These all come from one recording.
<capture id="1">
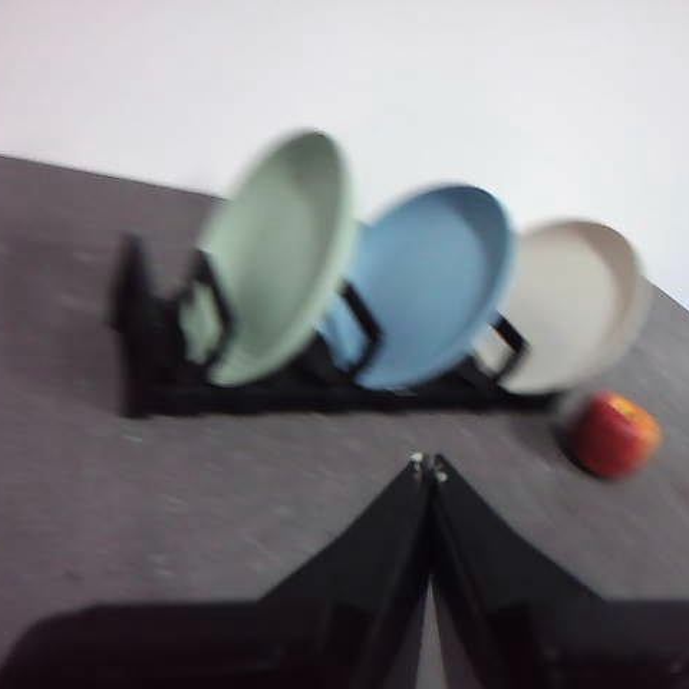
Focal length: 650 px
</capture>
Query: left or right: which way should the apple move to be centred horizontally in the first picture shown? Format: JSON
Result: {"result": "left"}
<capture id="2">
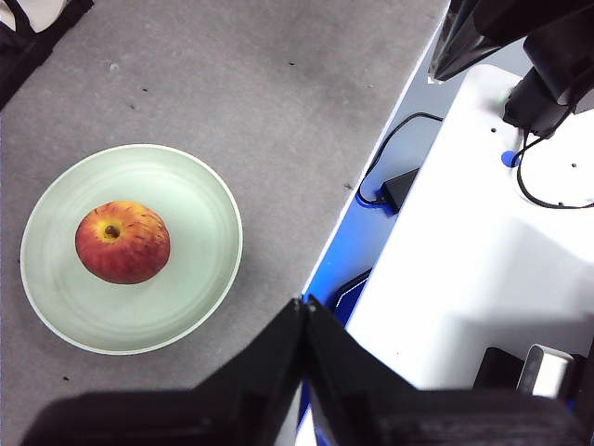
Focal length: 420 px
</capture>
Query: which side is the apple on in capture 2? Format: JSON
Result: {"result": "left"}
